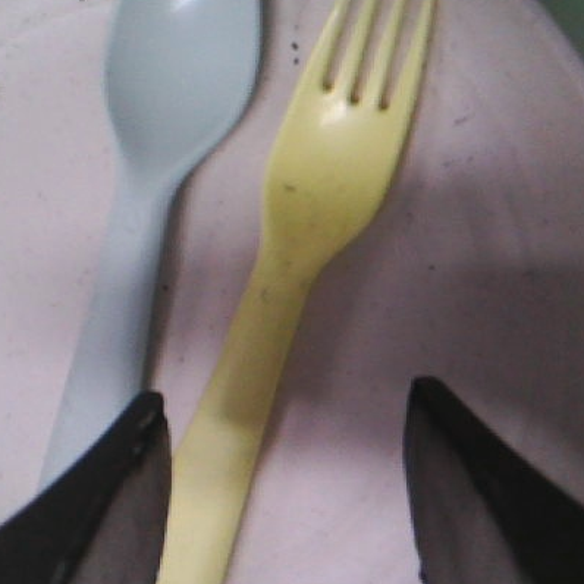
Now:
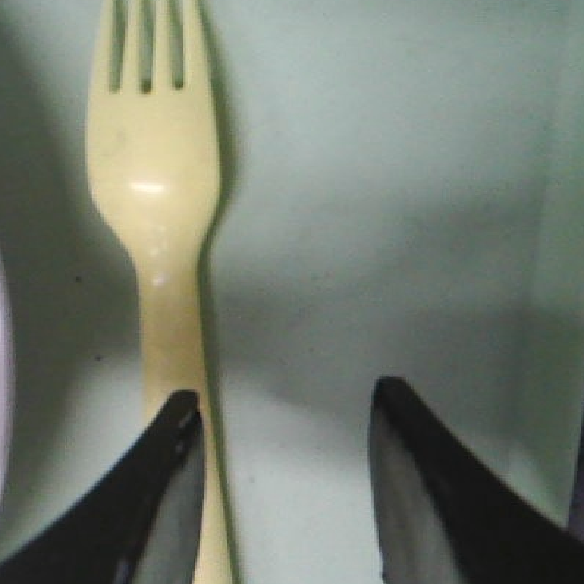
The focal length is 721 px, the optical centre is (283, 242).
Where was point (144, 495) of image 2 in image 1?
on the gripper
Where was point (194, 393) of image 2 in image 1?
on the gripper
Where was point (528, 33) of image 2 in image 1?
out of view
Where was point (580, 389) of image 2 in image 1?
out of view
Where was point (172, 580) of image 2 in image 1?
on the gripper
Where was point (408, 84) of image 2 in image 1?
out of view
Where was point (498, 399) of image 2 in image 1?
out of view
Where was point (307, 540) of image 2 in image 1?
out of view
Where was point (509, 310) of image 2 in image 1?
out of view
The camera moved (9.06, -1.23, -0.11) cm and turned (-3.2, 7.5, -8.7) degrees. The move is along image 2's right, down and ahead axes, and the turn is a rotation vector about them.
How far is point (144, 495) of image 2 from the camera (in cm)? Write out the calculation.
In image 1: it moves with the camera, so can't triangulate
Estimated depth ≈ 8.2 cm
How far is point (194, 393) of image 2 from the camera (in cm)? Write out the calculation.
In image 1: it moves with the camera, so can't triangulate
Estimated depth ≈ 11.0 cm
